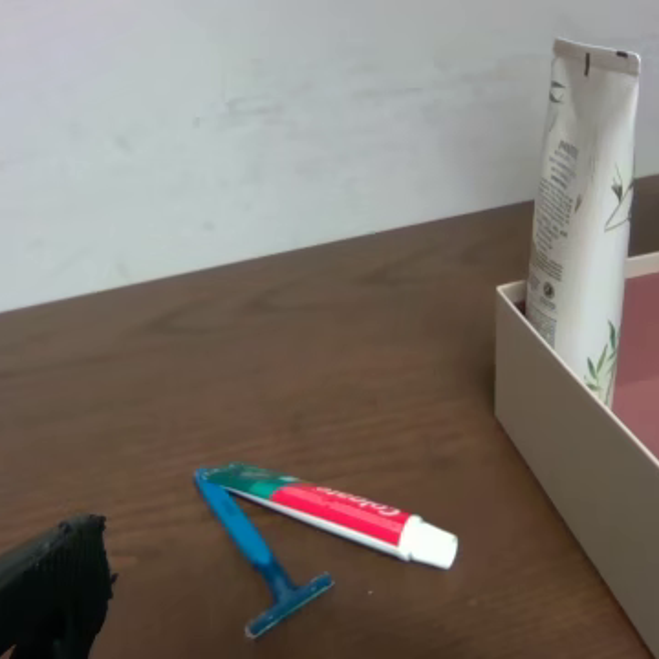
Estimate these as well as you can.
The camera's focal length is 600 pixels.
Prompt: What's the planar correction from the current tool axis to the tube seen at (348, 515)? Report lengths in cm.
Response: Move the gripper 1.5 centimeters to the left and 14.0 centimeters down.

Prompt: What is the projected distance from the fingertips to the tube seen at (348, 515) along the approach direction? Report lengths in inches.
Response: 6.0 inches forward.

